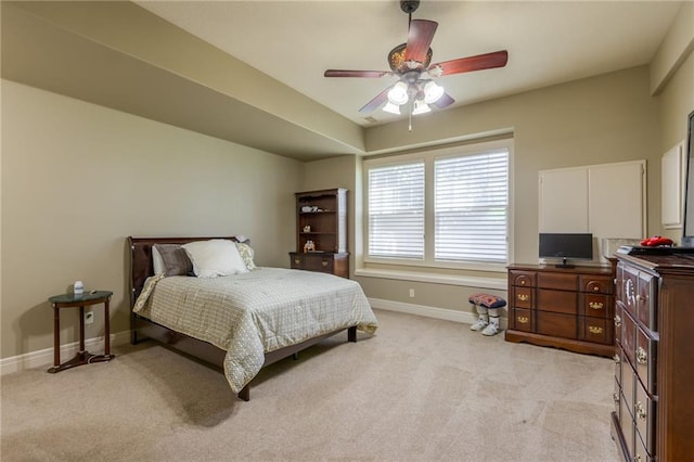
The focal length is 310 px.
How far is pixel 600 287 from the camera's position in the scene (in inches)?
116

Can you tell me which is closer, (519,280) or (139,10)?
(139,10)

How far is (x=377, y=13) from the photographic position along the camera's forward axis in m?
2.34

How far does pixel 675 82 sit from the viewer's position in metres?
2.61

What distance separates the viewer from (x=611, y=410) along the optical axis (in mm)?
2076

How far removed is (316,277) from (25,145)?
283cm

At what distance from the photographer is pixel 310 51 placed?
9.39 ft

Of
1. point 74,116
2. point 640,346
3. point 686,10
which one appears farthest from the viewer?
point 74,116

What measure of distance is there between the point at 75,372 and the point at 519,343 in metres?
4.15

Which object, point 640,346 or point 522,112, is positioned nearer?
point 640,346

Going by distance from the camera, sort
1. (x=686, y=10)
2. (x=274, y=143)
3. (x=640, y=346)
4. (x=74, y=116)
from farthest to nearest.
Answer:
(x=274, y=143) → (x=74, y=116) → (x=686, y=10) → (x=640, y=346)

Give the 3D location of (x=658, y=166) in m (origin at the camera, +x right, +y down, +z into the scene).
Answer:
(3.00, -0.62, 3.03)

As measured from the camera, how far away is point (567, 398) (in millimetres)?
2232

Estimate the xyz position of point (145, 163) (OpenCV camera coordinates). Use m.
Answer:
(-2.26, -0.76, 3.54)

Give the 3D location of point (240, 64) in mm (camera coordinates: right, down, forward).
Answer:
(-1020, -1590, 3008)

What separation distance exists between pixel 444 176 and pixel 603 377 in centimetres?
286

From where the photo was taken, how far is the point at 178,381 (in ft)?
8.22

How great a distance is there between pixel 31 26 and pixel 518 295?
4477 millimetres

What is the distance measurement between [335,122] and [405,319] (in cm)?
286

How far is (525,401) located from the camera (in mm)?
2191

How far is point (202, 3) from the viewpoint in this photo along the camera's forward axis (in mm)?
2256

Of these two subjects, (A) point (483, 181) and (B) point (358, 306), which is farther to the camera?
(A) point (483, 181)

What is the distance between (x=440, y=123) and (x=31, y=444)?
4.76m
